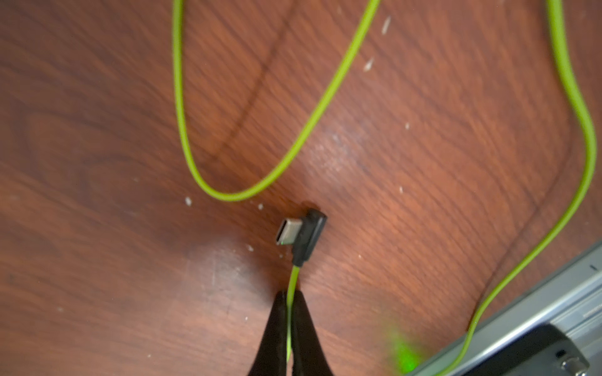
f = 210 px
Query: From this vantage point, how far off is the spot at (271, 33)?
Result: 0.055 metres
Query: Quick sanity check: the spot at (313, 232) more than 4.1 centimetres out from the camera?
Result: yes
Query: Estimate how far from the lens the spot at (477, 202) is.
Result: 0.089 metres
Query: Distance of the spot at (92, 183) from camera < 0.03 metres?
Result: no
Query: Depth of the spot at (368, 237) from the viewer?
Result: 0.088 metres
